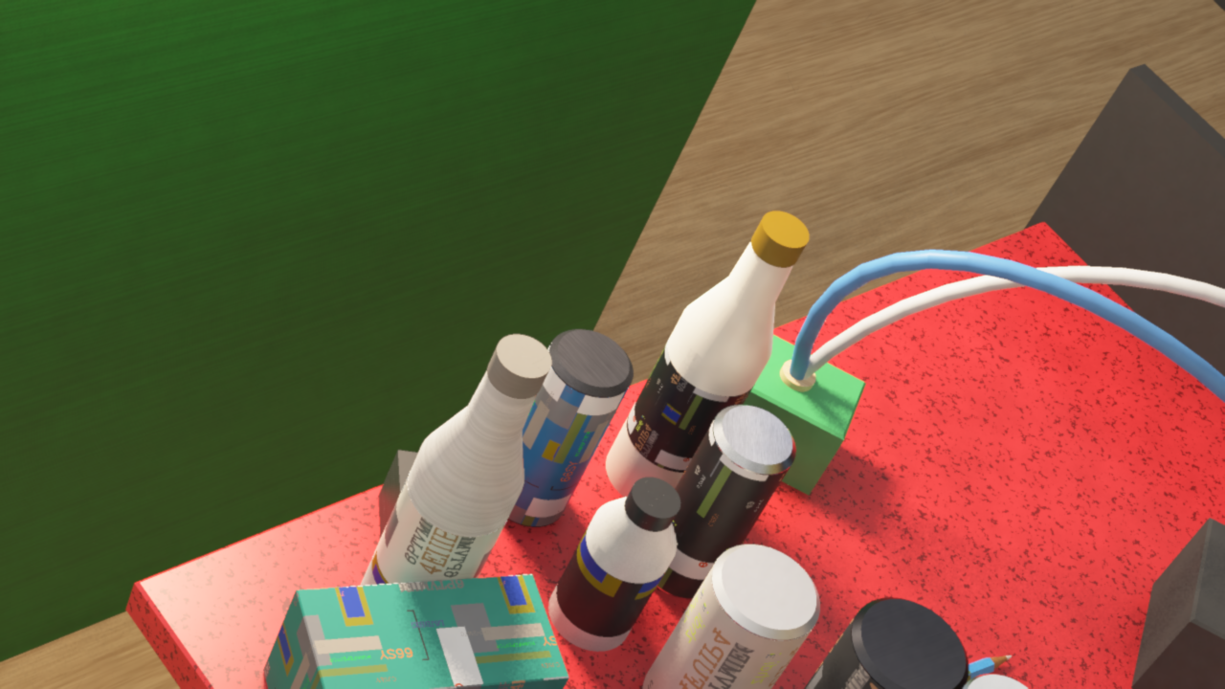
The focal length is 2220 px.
Query: What is the distance between the camera and the bottle at (464,477)? (Unit: feet) Roughly is fine. Return JSON.
Result: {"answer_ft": 4}
Query: What is the distance between the camera and the surface at (853,556)? (Unit: feet) Roughly is fine. Return JSON.
Result: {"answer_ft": 5}
Query: What is the distance between the camera and the can at (568,421)? (Unit: feet) Roughly is fine. Return JSON.
Result: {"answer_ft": 4}
Query: What is the distance between the camera and the surface at (763,306)? (Unit: feet) Roughly is fine. Return JSON.
Result: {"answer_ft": 4}
Query: What is the distance between the camera and the surface at (310,633)? (Unit: feet) Roughly is fine. Return JSON.
Result: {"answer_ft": 4}
Query: What is the distance between the camera and the surface at (543,388)? (Unit: feet) Roughly is fine. Return JSON.
Result: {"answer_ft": 4}
Query: Determine whether the surface at (634,564) is positioned at a distance of less than 2.8 feet from the camera. Return JSON.
Result: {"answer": false}
